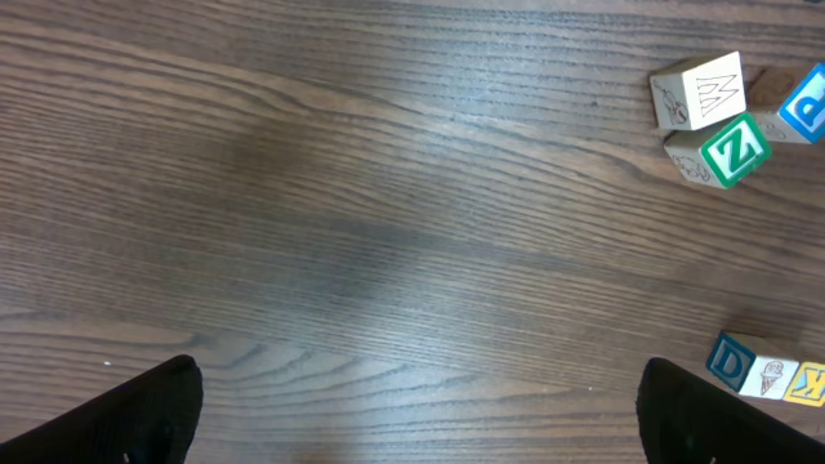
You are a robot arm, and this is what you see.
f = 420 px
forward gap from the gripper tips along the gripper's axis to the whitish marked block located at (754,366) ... 0.124 m.
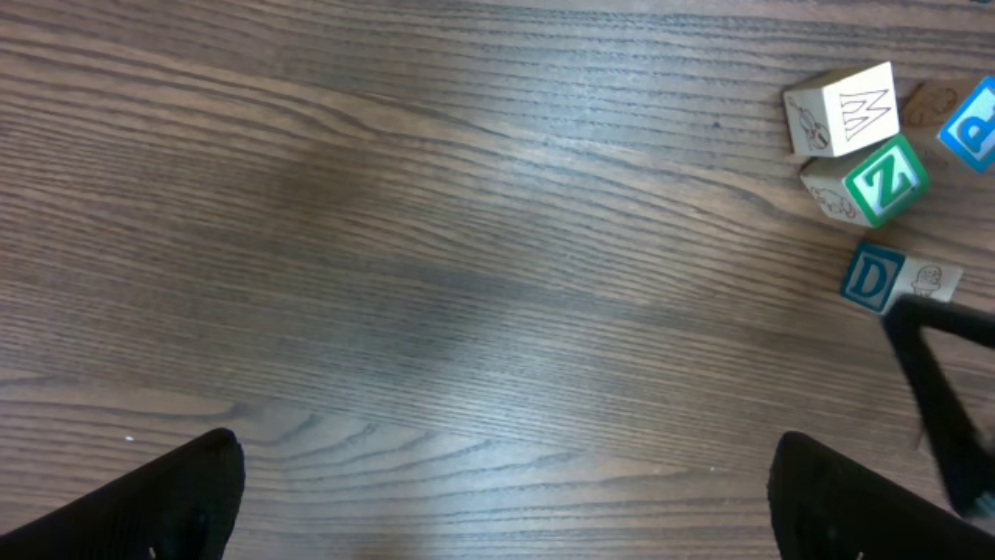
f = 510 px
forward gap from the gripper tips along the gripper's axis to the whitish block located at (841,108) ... 0.147 m.
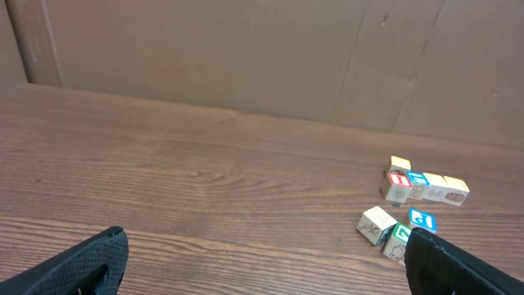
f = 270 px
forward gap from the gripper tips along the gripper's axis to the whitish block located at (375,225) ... 0.168 m.
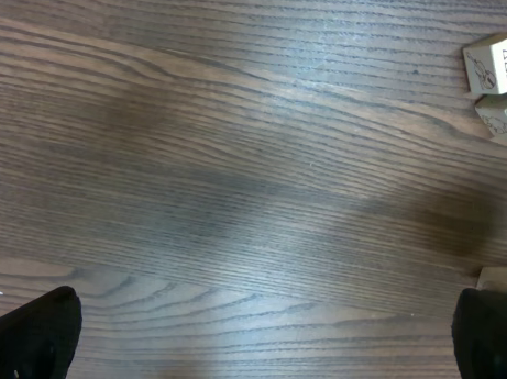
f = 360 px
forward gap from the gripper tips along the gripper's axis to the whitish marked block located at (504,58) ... 0.147 m.
